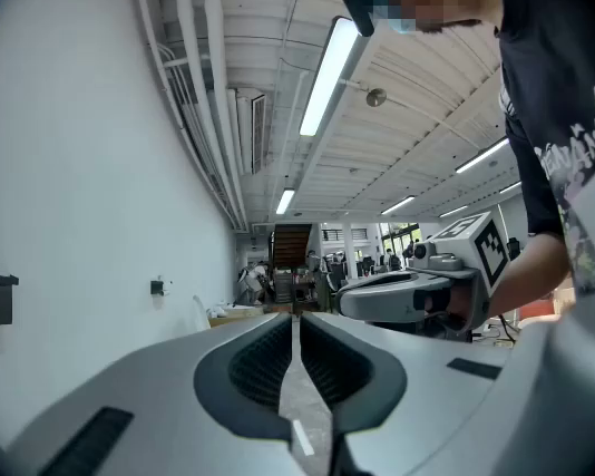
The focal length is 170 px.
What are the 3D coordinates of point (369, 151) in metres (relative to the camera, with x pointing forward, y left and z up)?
(2.519, -1.225, 1.463)

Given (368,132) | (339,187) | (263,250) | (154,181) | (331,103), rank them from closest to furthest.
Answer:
(154,181) < (331,103) < (368,132) < (339,187) < (263,250)

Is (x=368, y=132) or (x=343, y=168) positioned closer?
(x=368, y=132)

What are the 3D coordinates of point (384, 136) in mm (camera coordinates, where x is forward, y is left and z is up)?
(2168, -1356, 1548)

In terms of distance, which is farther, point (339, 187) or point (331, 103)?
point (339, 187)

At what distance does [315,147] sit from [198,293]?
8.493 ft

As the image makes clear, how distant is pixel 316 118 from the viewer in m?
1.499

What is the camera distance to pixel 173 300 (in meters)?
1.333

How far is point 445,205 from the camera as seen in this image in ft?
15.763

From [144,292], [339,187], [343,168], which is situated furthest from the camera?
[339,187]

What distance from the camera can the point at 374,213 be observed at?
16.248 feet

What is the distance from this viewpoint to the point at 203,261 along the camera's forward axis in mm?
2304

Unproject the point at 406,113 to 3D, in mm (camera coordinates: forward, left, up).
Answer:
(1693, -1473, 1658)

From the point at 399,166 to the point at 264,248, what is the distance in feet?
13.729

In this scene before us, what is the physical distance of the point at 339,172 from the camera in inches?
122.19

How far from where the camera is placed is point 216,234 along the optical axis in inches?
123.02

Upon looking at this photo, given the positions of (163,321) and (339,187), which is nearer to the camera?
(163,321)

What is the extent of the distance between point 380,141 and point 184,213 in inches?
116.09

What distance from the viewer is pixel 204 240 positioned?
2.389 m

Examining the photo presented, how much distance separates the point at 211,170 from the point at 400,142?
3.031 meters

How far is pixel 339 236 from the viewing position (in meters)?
4.885

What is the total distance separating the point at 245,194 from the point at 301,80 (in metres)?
2.776

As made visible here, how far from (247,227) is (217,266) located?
195.9cm
